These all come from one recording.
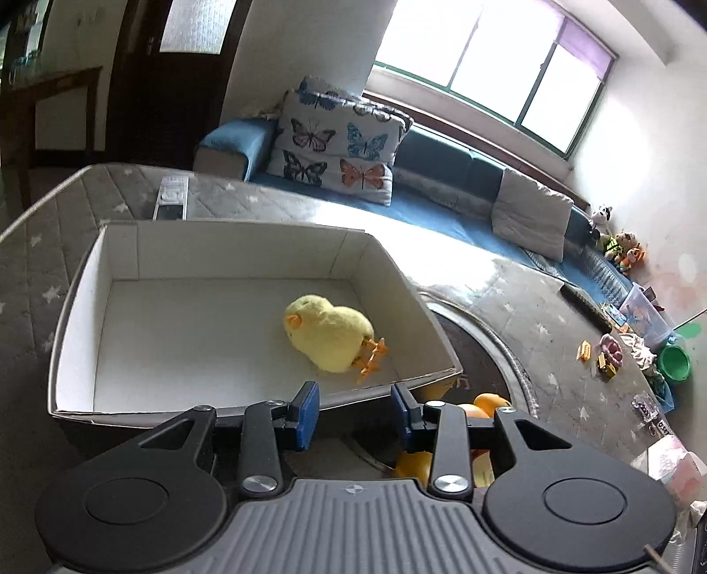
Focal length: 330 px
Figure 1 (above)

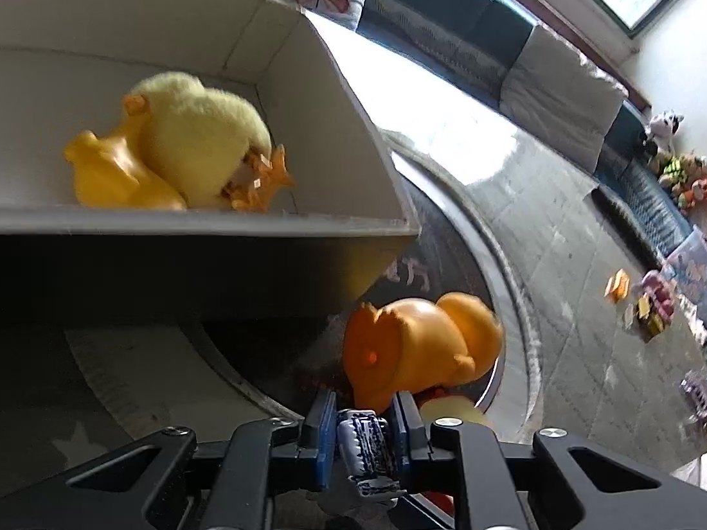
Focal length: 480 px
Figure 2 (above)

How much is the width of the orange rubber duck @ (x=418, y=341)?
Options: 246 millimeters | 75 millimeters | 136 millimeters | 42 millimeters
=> 42 millimeters
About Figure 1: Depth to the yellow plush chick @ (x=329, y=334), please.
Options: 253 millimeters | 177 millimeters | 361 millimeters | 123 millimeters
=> 253 millimeters
